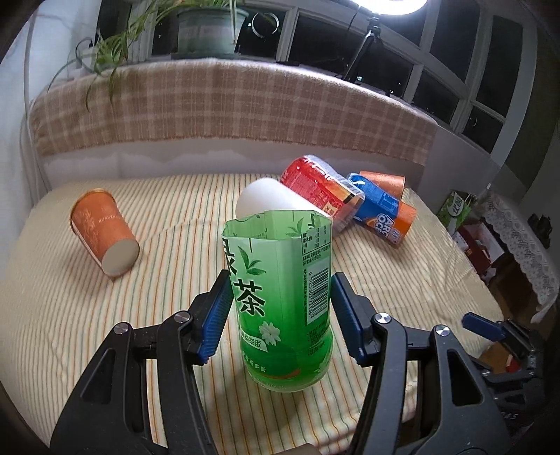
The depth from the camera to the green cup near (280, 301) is 9.7 cm.
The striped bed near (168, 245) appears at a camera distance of 23.3 cm.
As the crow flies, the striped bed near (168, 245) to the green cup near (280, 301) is 19.1 cm.
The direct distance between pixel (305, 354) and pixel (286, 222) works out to 8.2 cm.
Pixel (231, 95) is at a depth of 29.2 cm.
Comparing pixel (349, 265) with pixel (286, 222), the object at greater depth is pixel (349, 265).
